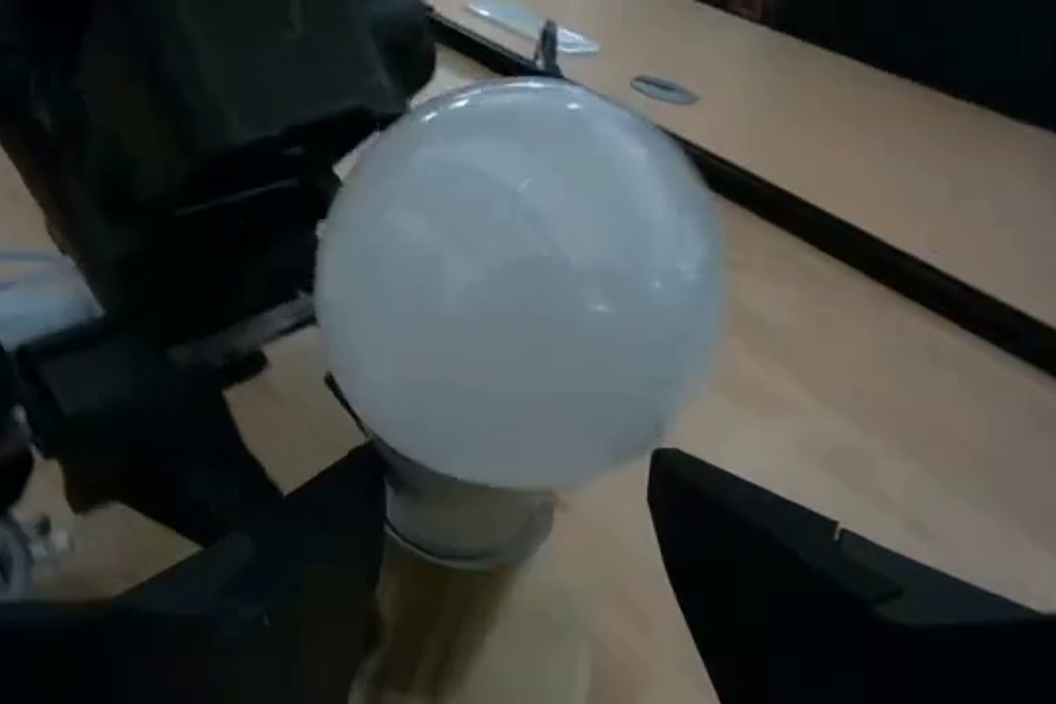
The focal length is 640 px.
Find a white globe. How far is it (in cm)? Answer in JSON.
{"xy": [521, 294], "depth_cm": 7.8}
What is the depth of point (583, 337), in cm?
7.9
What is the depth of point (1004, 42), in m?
1.05
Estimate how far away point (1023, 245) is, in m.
0.52
